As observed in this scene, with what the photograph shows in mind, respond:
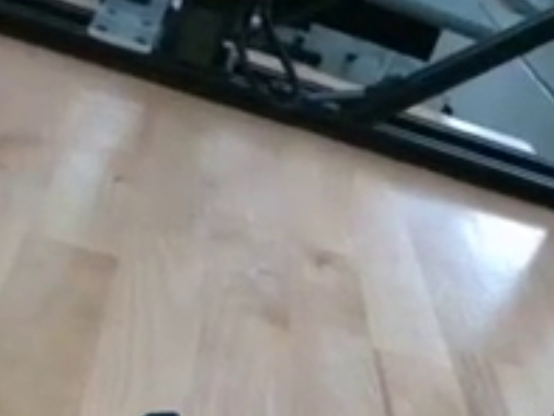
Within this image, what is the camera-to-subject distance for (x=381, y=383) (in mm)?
447

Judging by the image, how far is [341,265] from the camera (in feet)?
1.798

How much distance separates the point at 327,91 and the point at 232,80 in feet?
0.274

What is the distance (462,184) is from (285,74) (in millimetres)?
171

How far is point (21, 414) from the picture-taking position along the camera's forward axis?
0.342 metres

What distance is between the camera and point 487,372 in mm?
491

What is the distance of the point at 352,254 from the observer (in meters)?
0.565

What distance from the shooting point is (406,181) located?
2.357ft

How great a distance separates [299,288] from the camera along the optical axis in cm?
50.5

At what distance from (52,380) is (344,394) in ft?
0.454

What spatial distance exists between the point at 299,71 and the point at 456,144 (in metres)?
0.150

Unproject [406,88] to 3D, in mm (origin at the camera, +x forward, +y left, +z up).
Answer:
(756, -106, 96)

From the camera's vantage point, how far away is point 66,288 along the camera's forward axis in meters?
0.429

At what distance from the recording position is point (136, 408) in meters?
0.367

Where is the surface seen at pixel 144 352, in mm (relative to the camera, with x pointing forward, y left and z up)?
(404, 59, -65)

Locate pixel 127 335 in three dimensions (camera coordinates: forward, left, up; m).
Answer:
(0.413, 0.068, -0.059)
